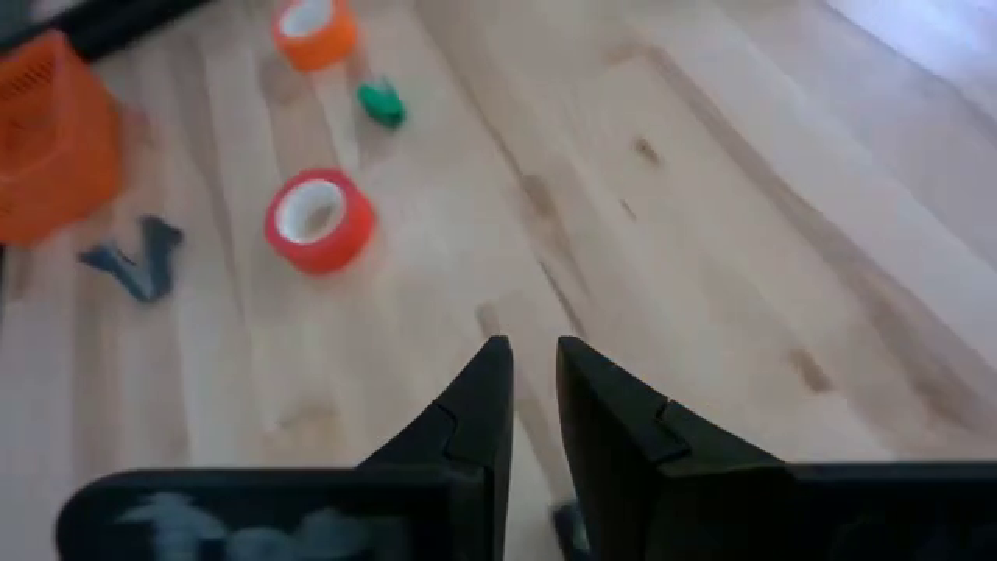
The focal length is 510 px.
1. For alignment with the orange bin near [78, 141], how much vertical motion in the tool frame does the gripper need, in meters?
0.02 up
2. What is the fingertip distance to the orange tape roll near [320, 212], in meters?
0.24
3. How far do the fingertips need to slide left or right to match up with the orange bin, in meters?
0.31 to the left
